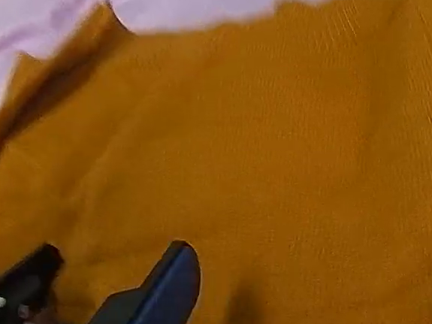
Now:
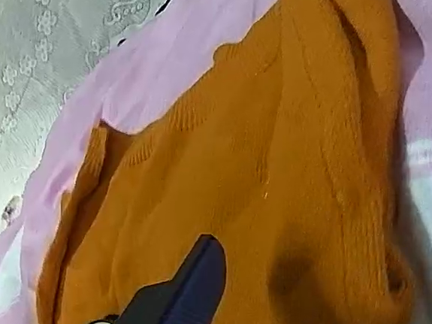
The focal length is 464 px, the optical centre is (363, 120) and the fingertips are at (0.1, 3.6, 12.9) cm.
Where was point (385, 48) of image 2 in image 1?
out of view
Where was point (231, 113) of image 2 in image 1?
[297, 72]
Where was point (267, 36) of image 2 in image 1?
[364, 17]
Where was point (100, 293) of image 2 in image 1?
[56, 194]
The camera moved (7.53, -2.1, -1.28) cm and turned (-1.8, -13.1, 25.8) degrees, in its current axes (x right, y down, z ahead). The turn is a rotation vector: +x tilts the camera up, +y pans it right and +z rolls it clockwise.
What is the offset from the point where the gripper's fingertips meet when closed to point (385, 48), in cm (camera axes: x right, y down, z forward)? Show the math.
Same point in image 1: out of view, so can't triangulate
Depth ≈ 17.1 cm
Right of the camera = (x − centre x) × depth / focal length = (385 − 363) × 17.1 / 464 = 0.8 cm
Down from the camera = (y − centre y) × depth / focal length = (48 − 120) × 17.1 / 464 = -2.7 cm
From the fingertips = (right, down, depth) − fingertips = (0.8, -2.7, 17.1) − (0.1, 3.6, 12.9) = (0.7, -6.3, 4.2) cm
Between the fingers? no
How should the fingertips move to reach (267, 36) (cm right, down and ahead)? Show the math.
Same point in image 1: (364, 17)
Lens distortion: small
Without the rotation = (364, 17) rotated by (1.8, 13.1, -25.8) degrees = (419, -13)
Parallax in x = 419 − 267 = 152 px
Pixels from centre = 419 − 363 = 56 px
Depth = (focal length × move right − pixels from centre × move ahead) / parallax = (464 × 7.53 − 56 × (-1.28)) / 152 = (3493.92 − (-71.68)) / 152 = 3565.6 / 152 = 23.5 cm
Right of the camera ≈ -5.0 cm
Down from the camera ≈ -4.4 cm
From the fingertips = (right, down, depth) − fingertips = (-5.0, -4.4, 23.5) − (0.1, 3.6, 12.9) = (-5.1, -8.0, 10.6) cm
Between the fingers? no
